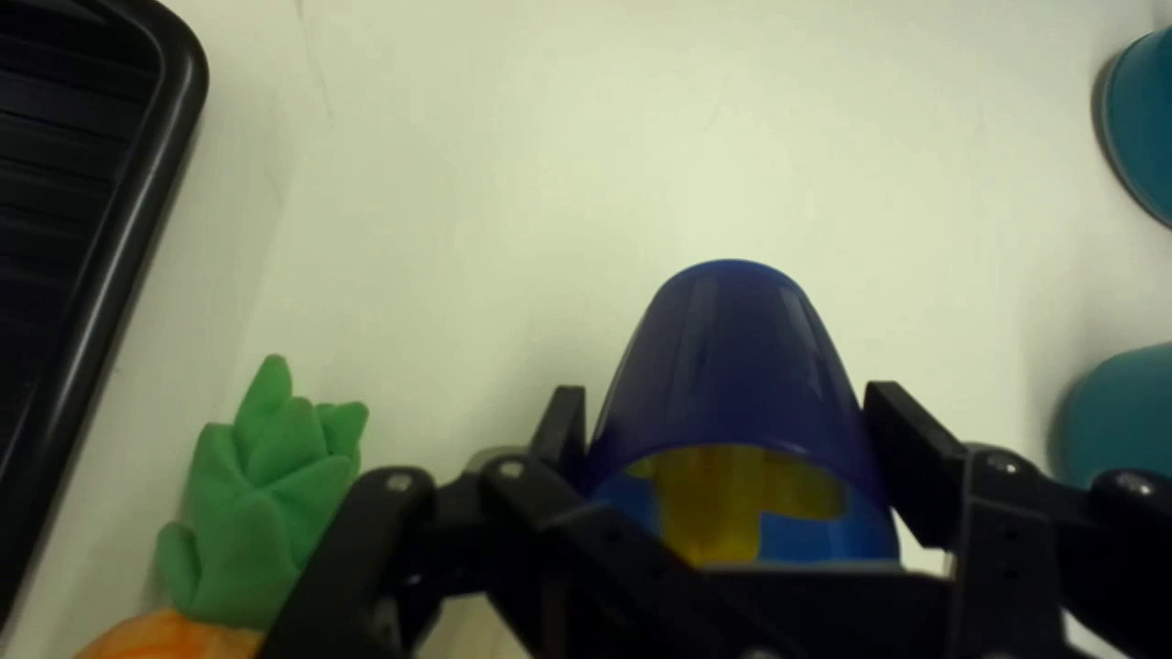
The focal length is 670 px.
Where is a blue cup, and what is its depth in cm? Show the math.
Location: (732, 366)
Edges: (602, 412), (860, 412)
Span in pixels = 860 - 602 = 258 px
Real span ~ 5.7 cm
Distance from the camera = focal length * real span / span in pixels = 670 * 5.7 / 258 = 14.8 cm
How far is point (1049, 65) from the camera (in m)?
0.360
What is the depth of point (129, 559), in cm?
22.0
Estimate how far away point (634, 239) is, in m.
0.282
